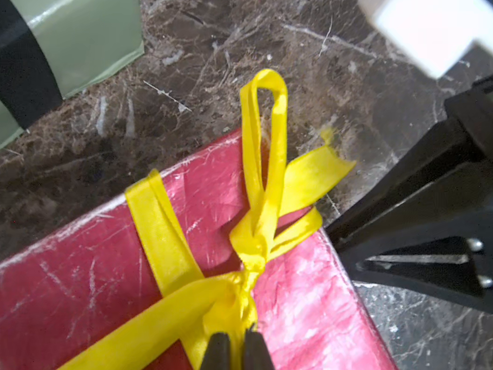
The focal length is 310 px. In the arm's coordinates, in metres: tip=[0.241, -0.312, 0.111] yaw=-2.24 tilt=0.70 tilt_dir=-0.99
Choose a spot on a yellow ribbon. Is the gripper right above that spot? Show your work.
Yellow ribbon: pixel (203, 306)
Where the gripper would land: (234, 349)
Error right in the image ≈ -0.007 m
Error up in the image ≈ 0.009 m
Image right, in the arm's axes = (cos(yaw), sin(yaw)) = (cos(-2.24), sin(-2.24)) = (-0.620, -0.784)
Image up, in the arm's axes = (-sin(yaw), cos(yaw)) = (0.784, -0.620)
Move = error right × image right + error up × image up = -0.007 × (-0.620, -0.784) + 0.009 × (0.784, -0.620) = (0.011, 0.000) m
Target = tip + move = (0.241, -0.312) + (0.011, 0.000) = (0.252, -0.312) m
Length of the move = √(0.011² + 0.000²) = 0.011 m
Lined up (within 0.02 m)? 0.011 < 0.02, so yes
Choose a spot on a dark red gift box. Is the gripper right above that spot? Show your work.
Dark red gift box: pixel (51, 300)
Where the gripper would land: (234, 349)
Error right in the image ≈ -0.058 m
Error up in the image ≈ 0.013 m
Image right, in the arm's axes = (cos(yaw), sin(yaw)) = (cos(-2.24), sin(-2.24)) = (-0.620, -0.784)
Image up, in the arm's axes = (-sin(yaw), cos(yaw)) = (0.784, -0.620)
Move = error right × image right + error up × image up = -0.058 × (-0.620, -0.784) + 0.013 × (0.784, -0.620) = (0.046, 0.037) m
Target = tip + move = (0.241, -0.312) + (0.046, 0.037) = (0.287, -0.275) m
Length of the move = √(0.046² + 0.037²) = 0.059 m
Lined up (within 0.02 m)? 0.059 ≥ 0.02, so no
